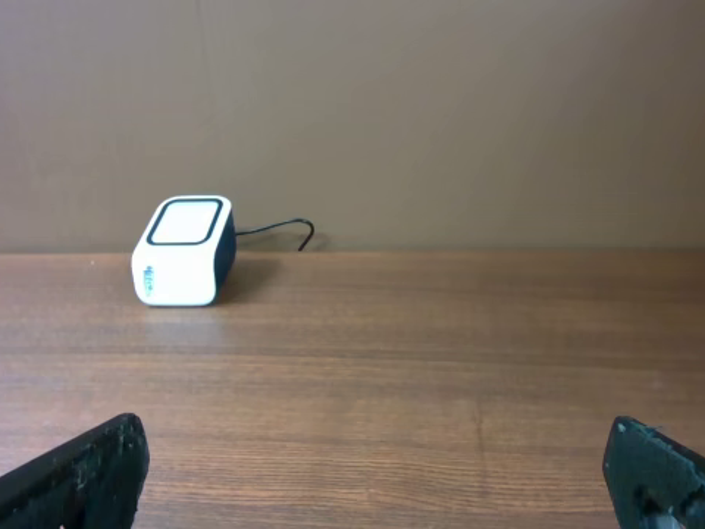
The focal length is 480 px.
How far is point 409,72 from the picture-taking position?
544 millimetres

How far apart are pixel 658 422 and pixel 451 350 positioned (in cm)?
16.7

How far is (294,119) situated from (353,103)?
0.074m

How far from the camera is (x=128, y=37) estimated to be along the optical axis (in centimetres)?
55.2

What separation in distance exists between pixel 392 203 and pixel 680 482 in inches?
21.94

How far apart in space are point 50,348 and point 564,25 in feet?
2.043

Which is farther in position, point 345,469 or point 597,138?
point 597,138

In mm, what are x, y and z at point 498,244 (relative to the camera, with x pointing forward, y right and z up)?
(629, 197, 27)

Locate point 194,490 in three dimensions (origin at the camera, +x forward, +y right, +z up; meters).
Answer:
(0.307, -0.100, -0.144)

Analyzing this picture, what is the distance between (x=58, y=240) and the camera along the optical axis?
2.224 ft

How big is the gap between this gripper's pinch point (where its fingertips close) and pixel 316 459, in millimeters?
251

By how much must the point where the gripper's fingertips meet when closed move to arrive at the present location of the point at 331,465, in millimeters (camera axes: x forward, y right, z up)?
(225, -18, -100)

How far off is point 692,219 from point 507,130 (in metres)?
0.277

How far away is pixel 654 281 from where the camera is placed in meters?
0.526

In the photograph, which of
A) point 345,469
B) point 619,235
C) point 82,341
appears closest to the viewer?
point 345,469

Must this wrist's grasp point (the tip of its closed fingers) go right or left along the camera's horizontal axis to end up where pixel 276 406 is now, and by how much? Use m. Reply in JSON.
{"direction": "left", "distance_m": 0.063}

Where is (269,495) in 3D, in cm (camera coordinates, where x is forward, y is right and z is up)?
(30.0, -5.1, -14.5)

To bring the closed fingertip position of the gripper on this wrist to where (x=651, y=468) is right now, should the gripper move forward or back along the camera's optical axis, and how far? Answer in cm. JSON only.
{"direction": "back", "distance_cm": 1.8}

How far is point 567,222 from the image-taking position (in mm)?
608

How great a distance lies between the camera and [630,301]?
0.485 m

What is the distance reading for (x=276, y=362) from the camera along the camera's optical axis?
42.4 centimetres

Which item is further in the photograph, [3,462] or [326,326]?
[326,326]

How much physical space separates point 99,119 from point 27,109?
0.089 meters

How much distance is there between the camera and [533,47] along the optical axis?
0.520 meters

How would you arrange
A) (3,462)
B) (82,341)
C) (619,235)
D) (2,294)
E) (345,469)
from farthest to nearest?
(619,235), (2,294), (82,341), (3,462), (345,469)

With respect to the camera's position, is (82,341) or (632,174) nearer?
(82,341)

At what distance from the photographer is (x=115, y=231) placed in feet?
2.183
